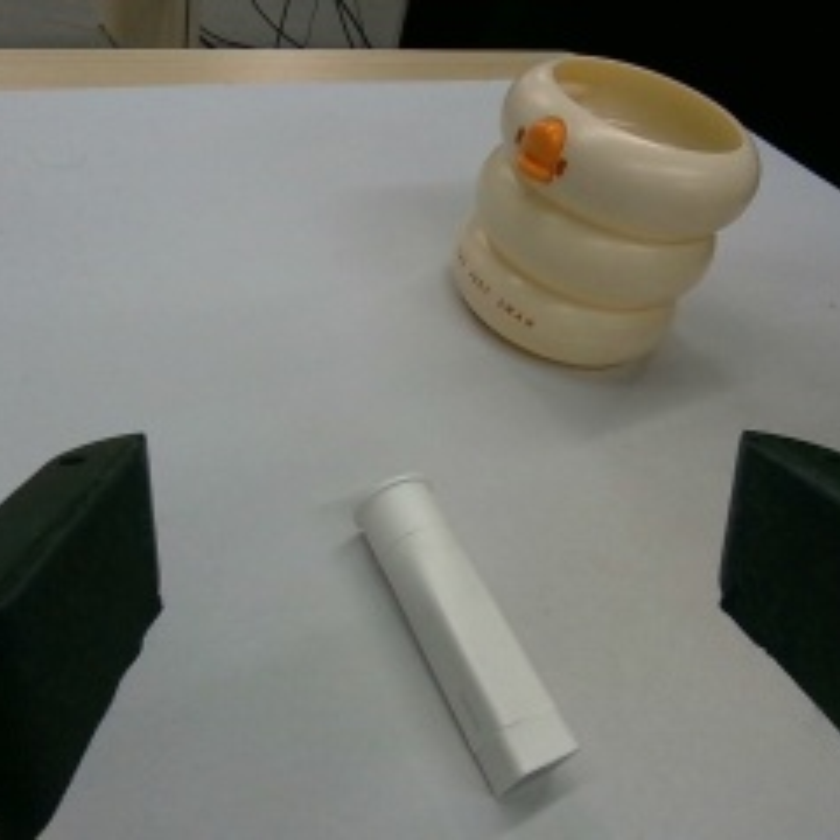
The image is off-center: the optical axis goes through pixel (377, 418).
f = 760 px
Using a camera-centered coordinate system with x forward, y left, z up, where is the orange beak-like knob, in millimetres? (268, -59, 101)
Where in 3D space is the white tube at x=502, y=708, relative to the camera? Use the camera axes x forward, y left, z up and give the answer in millimetres. (189, -31, -73)
